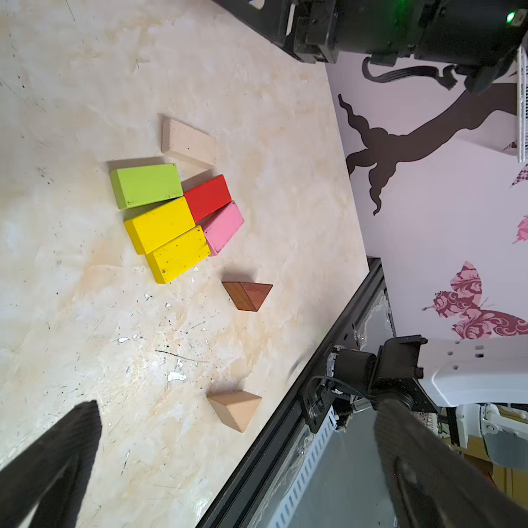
teleop check: sideways distance from claw to the short yellow block seen at 182,251? A rough figure will do. Left by 2 in
how far do my fingers have to go to hit the green block seen at 150,184, each way
A rough figure will do. Left by 3 in; up by 1 in; forward by 8 in
how far is the red block seen at 209,196 away from the gripper tips
A rough figure will do. Around 9 in
Tell me how much farther the gripper must advance to line up with the short yellow block seen at 182,251. A rough figure will do. Around 7 in
